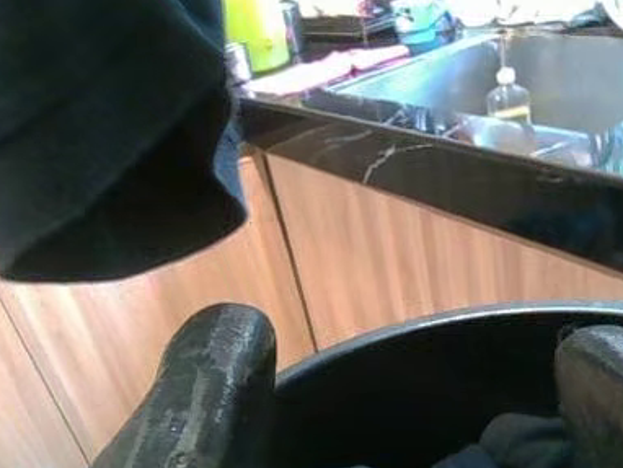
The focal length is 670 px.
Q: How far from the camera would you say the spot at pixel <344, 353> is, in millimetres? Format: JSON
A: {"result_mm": 289}
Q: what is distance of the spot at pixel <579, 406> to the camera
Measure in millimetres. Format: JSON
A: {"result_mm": 91}
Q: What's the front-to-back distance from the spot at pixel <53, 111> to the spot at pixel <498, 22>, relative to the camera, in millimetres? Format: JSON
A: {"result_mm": 1157}
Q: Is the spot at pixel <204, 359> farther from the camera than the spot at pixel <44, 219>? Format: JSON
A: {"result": false}
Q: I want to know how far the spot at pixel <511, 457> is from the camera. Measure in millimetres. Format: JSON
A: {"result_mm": 291}
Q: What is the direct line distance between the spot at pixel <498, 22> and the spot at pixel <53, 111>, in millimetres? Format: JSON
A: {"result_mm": 1296}
